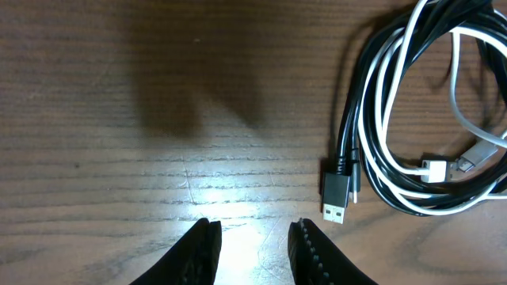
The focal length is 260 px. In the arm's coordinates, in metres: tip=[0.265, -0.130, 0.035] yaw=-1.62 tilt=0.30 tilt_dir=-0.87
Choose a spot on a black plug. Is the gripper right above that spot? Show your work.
Black plug: pixel (336, 194)
Spot straight below the gripper: (234, 183)
Error right in the image ~ 0.056 m
Error up in the image ~ -0.008 m
Image right, in the arm's axes = (cos(yaw), sin(yaw)) = (cos(-1.62), sin(-1.62)) = (-0.049, -0.999)
Image up, in the arm's axes = (-sin(yaw), cos(yaw)) = (0.999, -0.049)
Move = error right * image right + error up * image up = 0.056 * (-0.049, -0.999) + (-0.008) * (0.999, -0.049) = (-0.011, -0.056) m
New position = tip + move = (0.265, -0.130) + (-0.011, -0.056) = (0.254, -0.186) m
Length of the move = sqrt((-0.011)**2 + (-0.056)**2) = 0.057 m
Lined up (within 0.02 m)? 0.057 >= 0.02, so no
